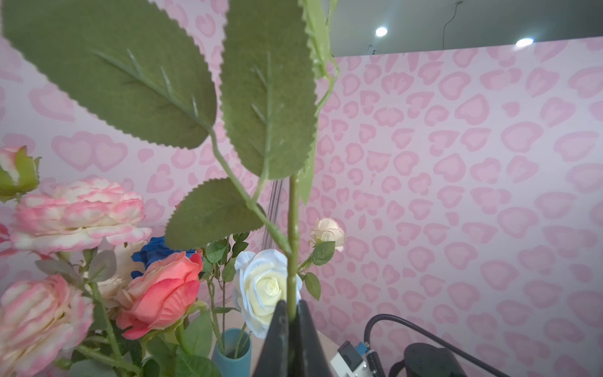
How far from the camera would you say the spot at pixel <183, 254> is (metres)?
0.215 m
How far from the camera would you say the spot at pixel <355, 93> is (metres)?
0.776 m
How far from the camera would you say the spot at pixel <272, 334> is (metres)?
0.072 m
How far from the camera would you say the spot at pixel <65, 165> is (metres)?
0.409 m
